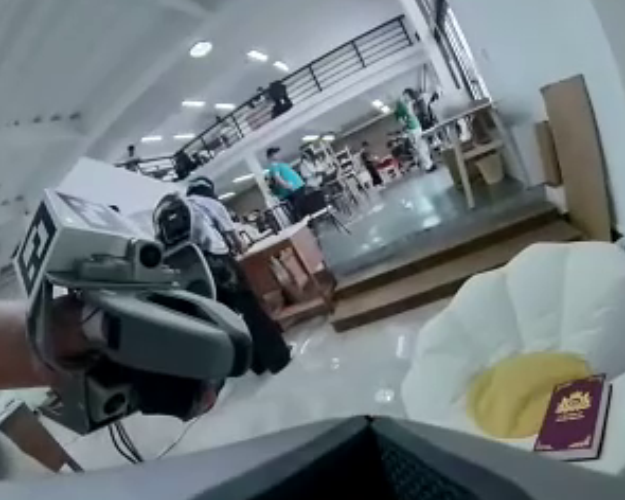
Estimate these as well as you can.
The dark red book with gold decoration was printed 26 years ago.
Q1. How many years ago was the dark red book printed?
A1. It was printed 26 years ago.

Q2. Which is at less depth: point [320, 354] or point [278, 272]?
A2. Point [320, 354]

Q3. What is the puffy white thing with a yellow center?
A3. A flower-shaped cushion or seat

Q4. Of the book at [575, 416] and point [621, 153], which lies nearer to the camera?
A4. The book at [575, 416]

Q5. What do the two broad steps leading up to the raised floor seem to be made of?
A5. Wood

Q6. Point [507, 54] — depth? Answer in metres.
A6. Approx. 1.97m

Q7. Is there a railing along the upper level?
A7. Yes, a dark railing runs along the upper level.

